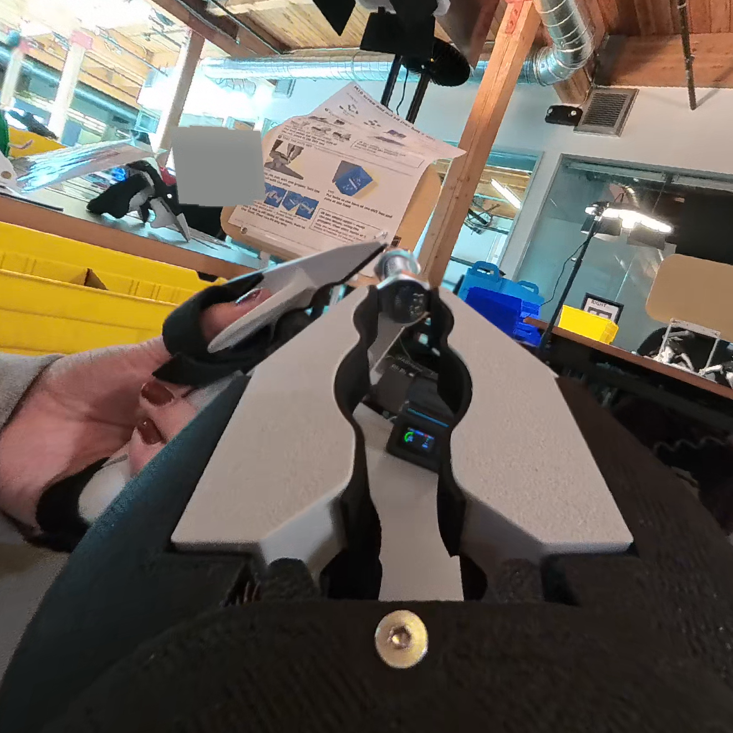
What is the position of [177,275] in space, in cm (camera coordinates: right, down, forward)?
(-22.1, -11.5, 55.5)

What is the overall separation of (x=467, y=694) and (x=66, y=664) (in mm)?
46

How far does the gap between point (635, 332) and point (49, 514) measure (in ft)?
13.05

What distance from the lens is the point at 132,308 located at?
1.150ft

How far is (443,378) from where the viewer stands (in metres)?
0.11

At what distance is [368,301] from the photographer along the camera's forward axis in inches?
4.91

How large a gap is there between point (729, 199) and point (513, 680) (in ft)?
5.49

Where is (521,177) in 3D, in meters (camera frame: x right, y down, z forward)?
(1.615, -1.947, 4.253)

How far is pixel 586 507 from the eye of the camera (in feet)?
0.22

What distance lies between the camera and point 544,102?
3.89 m

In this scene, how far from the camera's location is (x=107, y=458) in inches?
7.65

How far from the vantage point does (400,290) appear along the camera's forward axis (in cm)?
14.1

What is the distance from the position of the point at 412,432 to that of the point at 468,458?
16.63 inches

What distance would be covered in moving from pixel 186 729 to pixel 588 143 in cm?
459.7

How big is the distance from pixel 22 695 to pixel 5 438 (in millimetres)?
171

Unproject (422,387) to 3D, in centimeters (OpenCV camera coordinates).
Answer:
(7.4, 2.2, 54.1)

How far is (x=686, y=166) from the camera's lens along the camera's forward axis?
10.367 ft

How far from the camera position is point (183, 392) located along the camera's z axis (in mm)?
193
